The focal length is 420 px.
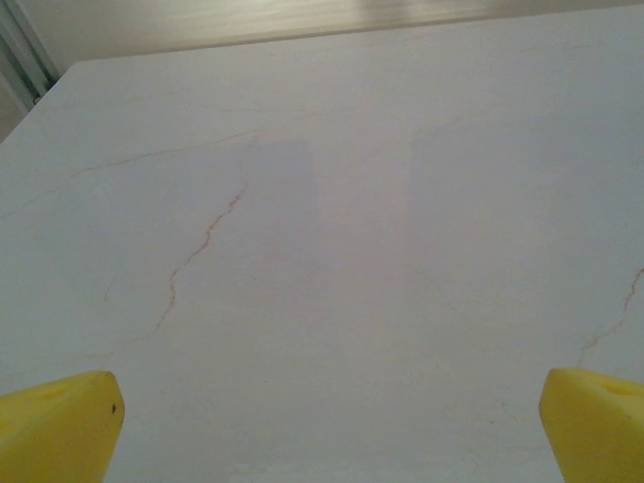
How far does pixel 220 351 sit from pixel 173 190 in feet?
0.398

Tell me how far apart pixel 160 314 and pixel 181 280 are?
20 mm

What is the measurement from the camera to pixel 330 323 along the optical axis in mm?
186

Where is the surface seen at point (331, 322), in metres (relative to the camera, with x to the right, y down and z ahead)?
(0.004, 0.036, 0.186)

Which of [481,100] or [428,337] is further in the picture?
[481,100]

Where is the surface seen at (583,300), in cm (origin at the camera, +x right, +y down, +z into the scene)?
(11.3, 2.6, 17.9)

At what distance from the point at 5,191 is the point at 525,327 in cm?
32.5

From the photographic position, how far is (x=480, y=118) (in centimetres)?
27.7

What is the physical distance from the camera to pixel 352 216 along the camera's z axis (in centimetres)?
22.9

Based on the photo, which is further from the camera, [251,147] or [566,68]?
[566,68]

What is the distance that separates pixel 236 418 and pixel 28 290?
0.140 m

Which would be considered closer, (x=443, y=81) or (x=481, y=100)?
(x=481, y=100)

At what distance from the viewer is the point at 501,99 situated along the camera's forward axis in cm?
28.9

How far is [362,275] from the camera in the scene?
0.662ft

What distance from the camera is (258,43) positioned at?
0.397m

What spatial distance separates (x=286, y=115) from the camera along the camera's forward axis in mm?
304

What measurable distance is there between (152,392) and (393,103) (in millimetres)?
239

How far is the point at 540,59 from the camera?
32.1 centimetres

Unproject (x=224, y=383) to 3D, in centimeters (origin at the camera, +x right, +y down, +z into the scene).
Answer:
(-4.0, 5.8, 17.3)

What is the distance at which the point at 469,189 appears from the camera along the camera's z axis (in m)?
0.233

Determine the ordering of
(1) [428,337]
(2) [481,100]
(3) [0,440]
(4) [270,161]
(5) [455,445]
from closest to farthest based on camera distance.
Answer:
(3) [0,440] < (5) [455,445] < (1) [428,337] < (4) [270,161] < (2) [481,100]

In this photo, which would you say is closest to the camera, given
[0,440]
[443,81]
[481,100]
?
[0,440]

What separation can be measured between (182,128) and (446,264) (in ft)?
0.713
